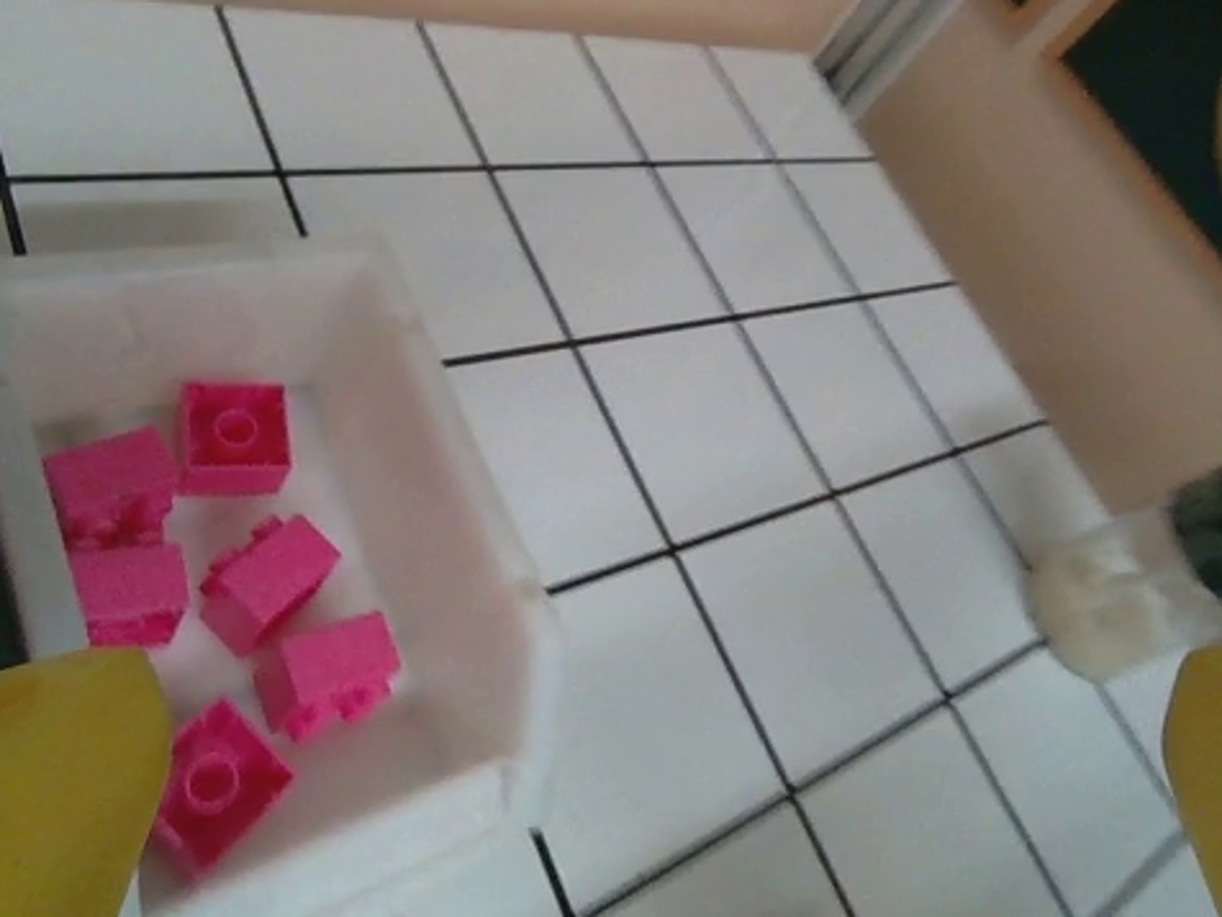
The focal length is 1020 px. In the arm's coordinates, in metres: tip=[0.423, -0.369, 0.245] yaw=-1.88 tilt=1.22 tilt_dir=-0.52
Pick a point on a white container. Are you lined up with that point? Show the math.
White container: pixel (450, 481)
Where the gripper would land if lowered vertically: below the image
Gap right in the image ≈ 0.026 m
Gap up in the image ≈ 0.120 m
Image right, in the arm's axes = (cos(yaw), sin(yaw)) = (cos(-1.88), sin(-1.88)) = (-0.304, -0.953)
Image up, in the arm's axes = (-sin(yaw), cos(yaw)) = (0.953, -0.304)
Move = gap right × image right + gap up × image up = 0.026 × (-0.304, -0.953) + 0.120 × (0.953, -0.304) = (0.106, -0.061) m
Goal = tip + move = (0.423, -0.369) + (0.106, -0.061) = (0.529, -0.430) m
Distance to move = √(0.106² + (-0.061)²) = 0.122 m
Lined up (within 0.02 m)? 0.122 ≥ 0.02, so no
